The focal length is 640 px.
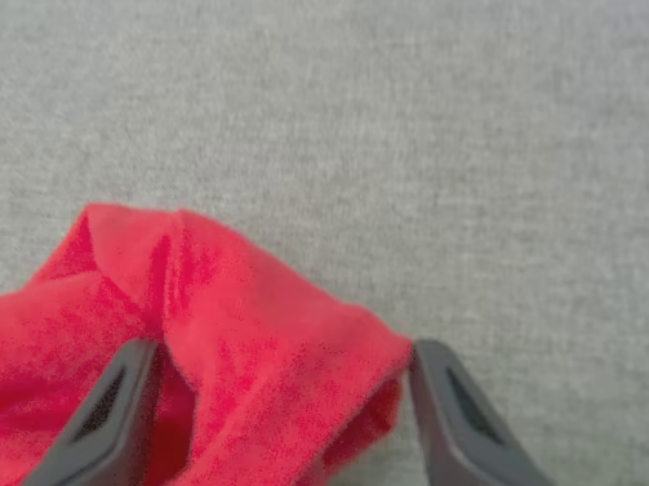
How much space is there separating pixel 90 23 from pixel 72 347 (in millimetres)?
157

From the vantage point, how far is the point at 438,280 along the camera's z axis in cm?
14.5

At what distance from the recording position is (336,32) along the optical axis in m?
0.200

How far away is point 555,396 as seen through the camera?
5.02 inches

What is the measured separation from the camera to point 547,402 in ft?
0.416

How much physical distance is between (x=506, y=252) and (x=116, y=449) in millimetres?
100

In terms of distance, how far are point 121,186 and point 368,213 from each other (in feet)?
0.230

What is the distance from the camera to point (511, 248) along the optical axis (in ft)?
0.484

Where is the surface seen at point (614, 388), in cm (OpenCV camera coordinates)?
(5.8, 2.9, 12.7)

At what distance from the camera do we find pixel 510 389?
5.08 inches

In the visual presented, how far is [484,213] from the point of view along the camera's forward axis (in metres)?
0.154

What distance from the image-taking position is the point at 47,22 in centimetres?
23.2

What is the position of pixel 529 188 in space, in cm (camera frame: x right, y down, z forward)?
(4.8, -1.3, 15.7)

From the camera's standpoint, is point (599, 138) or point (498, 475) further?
point (599, 138)

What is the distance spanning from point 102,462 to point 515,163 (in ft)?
0.402

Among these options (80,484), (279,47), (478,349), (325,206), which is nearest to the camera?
(80,484)

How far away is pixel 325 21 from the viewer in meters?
0.204

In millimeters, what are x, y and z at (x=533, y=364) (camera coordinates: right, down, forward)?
(43, 25, 132)

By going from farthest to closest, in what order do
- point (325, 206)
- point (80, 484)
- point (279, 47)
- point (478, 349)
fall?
1. point (279, 47)
2. point (325, 206)
3. point (478, 349)
4. point (80, 484)

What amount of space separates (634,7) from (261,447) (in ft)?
0.553

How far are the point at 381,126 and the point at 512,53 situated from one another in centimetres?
4.3

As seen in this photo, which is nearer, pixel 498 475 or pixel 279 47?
pixel 498 475
